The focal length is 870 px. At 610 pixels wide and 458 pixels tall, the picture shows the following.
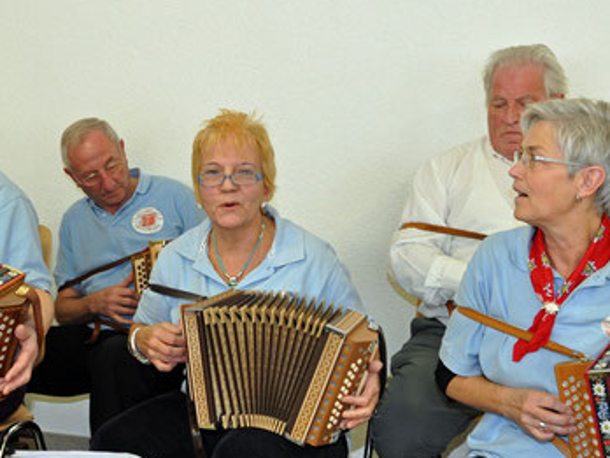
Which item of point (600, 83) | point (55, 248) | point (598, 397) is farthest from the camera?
point (55, 248)

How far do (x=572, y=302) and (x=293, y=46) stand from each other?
181 cm

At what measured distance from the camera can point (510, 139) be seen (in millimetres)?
2921

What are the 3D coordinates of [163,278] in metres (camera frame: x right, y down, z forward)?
(-0.43, 0.15, 2.60)

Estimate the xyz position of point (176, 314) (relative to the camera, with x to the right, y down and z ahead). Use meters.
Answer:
(-0.38, 0.25, 2.55)

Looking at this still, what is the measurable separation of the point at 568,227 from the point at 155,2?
2.20 meters

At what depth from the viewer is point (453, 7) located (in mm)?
3249

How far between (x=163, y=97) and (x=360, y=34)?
88 cm

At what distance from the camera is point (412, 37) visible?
10.8 feet

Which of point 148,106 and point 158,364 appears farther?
point 148,106

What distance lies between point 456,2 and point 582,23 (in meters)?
0.46

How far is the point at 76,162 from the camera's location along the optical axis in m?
3.24

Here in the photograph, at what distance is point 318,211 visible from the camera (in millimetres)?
3505

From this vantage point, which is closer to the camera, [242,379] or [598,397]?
[598,397]

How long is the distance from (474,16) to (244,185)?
1294mm

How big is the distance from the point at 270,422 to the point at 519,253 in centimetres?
74

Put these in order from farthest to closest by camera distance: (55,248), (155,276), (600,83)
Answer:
(55,248)
(600,83)
(155,276)

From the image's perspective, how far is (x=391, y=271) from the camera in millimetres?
3039

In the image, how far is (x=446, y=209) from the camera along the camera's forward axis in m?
3.00

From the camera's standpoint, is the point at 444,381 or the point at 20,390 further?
the point at 20,390

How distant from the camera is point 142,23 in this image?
11.9 ft

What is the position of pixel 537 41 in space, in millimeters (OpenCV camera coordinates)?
(844, -682, 3179)

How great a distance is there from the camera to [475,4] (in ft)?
10.6
